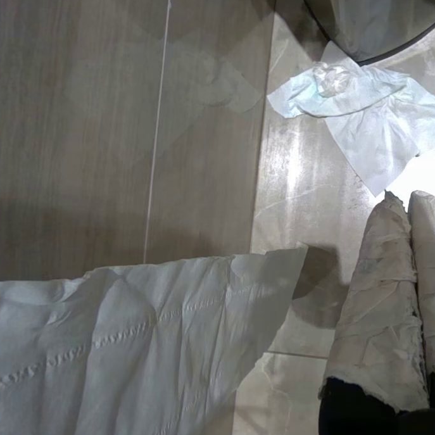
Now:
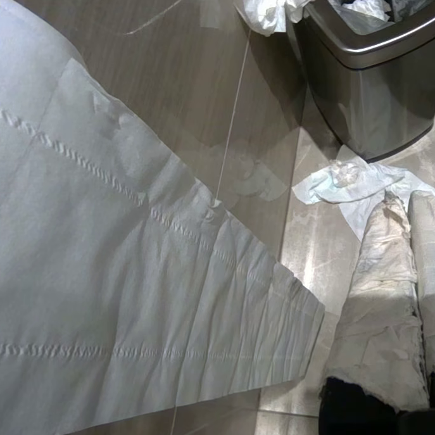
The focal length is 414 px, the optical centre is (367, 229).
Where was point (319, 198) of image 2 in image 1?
[301, 110]
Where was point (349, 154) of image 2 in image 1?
[338, 55]
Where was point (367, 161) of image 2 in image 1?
[360, 64]
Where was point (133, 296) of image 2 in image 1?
out of view
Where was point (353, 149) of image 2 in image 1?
[343, 47]
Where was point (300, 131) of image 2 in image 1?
[274, 19]
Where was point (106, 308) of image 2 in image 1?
out of view
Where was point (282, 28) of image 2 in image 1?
out of view
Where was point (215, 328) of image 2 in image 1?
[123, 425]
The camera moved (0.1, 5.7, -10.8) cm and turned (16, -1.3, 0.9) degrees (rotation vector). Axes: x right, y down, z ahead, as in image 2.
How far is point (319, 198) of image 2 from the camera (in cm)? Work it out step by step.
Same point in image 1: (301, 110)
Lens distortion: small
Corrected for the turn = (301, 110) rotated by (-16, 1.3, -0.9) degrees = (312, 230)
Parallax in y = 230 - 198 = 32 px
Pixels from centre = 230 - 229 = 1 px
Depth = (focal length * move down - pixels from centre * move ahead) / parallax = (414 * 5.7 - 1 * (-10.8)) / 32 = (2359.8 - (-10.8)) / 32 = 2370.6 / 32 = 74.1 cm
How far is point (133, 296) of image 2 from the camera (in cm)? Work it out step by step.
Same point in image 1: out of view, so can't triangulate
Depth by eye ~ 15.5 cm
